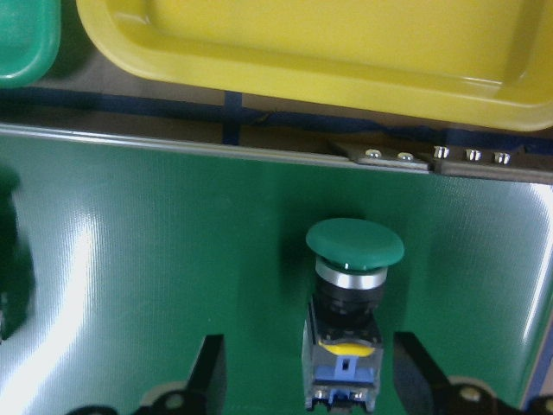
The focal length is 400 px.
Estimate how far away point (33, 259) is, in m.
0.184
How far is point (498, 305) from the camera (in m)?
0.195
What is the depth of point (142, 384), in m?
0.204
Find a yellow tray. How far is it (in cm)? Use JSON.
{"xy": [461, 60], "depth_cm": 22.5}
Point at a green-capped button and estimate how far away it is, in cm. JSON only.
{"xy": [354, 244], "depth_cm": 16.7}
